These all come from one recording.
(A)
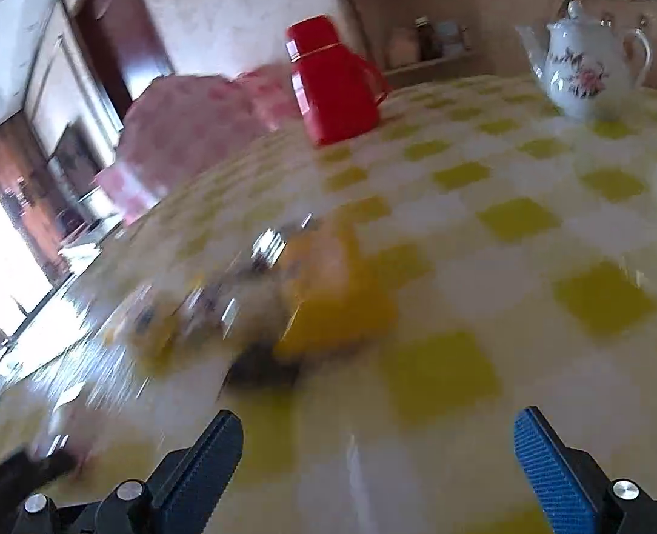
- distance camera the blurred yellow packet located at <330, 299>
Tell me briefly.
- Its depth is about 8.2 inches.
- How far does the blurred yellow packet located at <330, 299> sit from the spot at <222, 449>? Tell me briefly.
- It's about 4.9 inches.
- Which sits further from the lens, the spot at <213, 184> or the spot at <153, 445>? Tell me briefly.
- The spot at <213, 184>, I'd say.
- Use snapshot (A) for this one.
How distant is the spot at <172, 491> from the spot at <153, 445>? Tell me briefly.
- That's roughly 7.5 inches.
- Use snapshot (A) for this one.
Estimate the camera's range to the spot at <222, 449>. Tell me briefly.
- Around 3.7 inches.
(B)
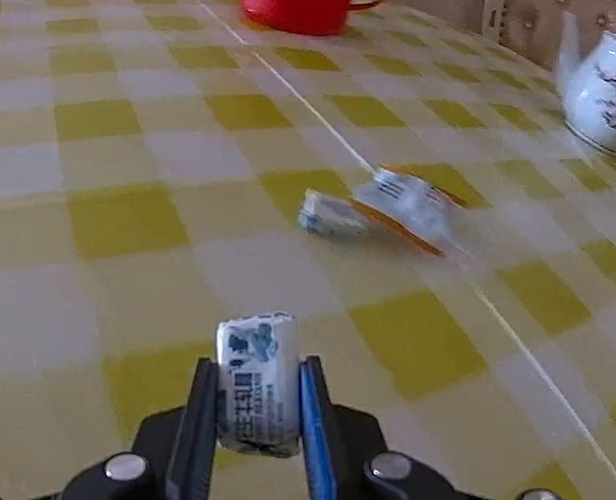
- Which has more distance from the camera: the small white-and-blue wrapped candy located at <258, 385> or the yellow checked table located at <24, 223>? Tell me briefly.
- Farther: the yellow checked table
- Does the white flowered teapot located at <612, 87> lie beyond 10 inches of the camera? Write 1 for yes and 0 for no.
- 1
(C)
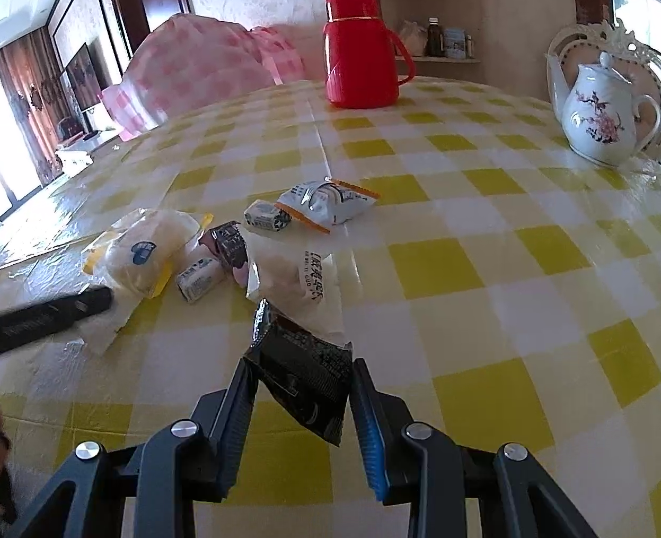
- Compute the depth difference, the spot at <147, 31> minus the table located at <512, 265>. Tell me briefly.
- The spot at <147, 31> is farther by 55.4 inches.
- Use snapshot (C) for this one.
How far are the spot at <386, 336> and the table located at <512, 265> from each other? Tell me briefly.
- About 4.5 inches.
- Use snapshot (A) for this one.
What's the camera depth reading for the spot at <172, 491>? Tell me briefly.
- 2.7 inches from the camera.
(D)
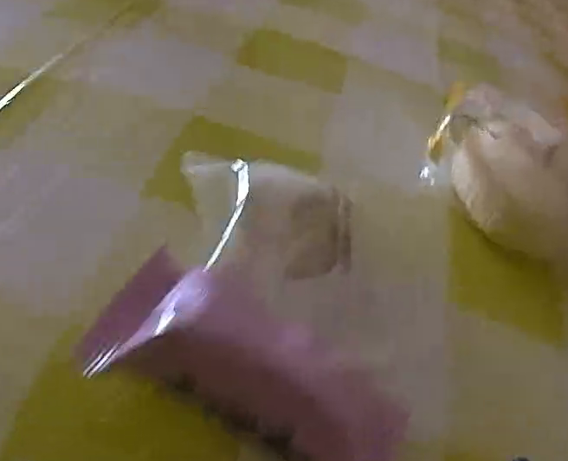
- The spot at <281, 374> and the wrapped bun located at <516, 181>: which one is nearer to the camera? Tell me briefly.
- Going with the spot at <281, 374>.
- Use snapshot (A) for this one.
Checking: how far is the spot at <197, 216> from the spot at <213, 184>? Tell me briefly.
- Somewhere around 7.3 inches.
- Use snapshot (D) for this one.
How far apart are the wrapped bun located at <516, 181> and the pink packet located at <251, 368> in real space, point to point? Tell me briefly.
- ~5.5 inches
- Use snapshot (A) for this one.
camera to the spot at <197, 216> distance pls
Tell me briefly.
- About 24.2 inches.
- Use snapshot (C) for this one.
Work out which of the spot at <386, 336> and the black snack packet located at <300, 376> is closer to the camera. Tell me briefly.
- The black snack packet located at <300, 376> is in front.
